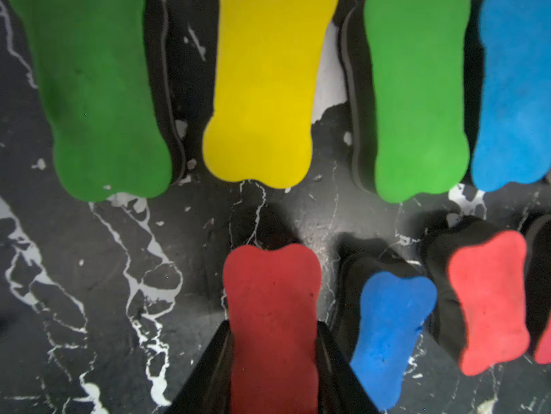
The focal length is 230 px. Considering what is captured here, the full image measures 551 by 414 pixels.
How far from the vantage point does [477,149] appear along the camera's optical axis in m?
0.091

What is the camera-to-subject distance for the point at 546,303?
0.116 metres

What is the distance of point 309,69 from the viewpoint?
7.7 cm

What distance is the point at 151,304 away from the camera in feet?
0.370

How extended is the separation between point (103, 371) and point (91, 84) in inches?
5.00

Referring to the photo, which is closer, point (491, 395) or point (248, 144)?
point (248, 144)

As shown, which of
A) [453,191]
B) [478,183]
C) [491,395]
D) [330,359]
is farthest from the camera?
[491,395]

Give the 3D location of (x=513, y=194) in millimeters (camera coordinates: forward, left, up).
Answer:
(119, -123, 6)

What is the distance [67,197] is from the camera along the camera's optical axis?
0.318 ft

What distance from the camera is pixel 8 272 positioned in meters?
0.102

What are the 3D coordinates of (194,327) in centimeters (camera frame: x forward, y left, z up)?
(11.8, 4.1, -5.7)

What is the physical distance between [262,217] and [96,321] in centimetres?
9.2

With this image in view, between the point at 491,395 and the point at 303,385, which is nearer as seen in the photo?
the point at 303,385

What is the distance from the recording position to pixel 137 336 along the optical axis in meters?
0.116

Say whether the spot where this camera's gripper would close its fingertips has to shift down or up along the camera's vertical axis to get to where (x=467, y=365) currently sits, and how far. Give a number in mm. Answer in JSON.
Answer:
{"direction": "down", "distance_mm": 25}

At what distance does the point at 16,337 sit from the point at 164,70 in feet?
0.442

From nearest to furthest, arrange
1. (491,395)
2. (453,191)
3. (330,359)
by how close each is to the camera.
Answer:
1. (330,359)
2. (453,191)
3. (491,395)

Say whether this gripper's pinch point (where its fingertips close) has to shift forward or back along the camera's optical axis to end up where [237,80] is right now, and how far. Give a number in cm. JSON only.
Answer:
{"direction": "back", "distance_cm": 2.0}

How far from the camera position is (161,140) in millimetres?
76

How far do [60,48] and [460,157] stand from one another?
140 millimetres

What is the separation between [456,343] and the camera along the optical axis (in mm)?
117

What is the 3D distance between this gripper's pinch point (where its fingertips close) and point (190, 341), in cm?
5.2

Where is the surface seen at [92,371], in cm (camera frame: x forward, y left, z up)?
(11.8, 9.3, -7.7)

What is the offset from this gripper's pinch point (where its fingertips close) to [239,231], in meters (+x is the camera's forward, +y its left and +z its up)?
(0.012, 0.017, 0.038)

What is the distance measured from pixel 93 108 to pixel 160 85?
0.022 meters

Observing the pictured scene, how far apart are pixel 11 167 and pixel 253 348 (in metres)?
0.116
